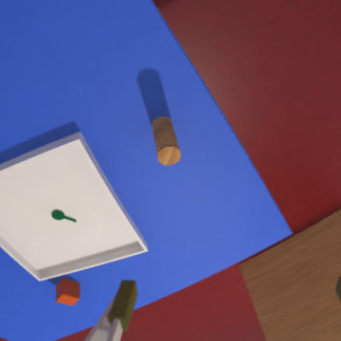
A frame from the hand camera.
1. What forward advance puts the fingertips level with the cylinder? (in mm) Answer in a sentence.
It's 284 millimetres.
2. What forward advance puts the fingertips level with the tray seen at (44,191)? (in mm) Answer in a sentence.
It's 326 millimetres.
3. Can you see if the tray is left of the fingertips?
Yes.
4. to reach the cylinder do the jaws go right?
No.
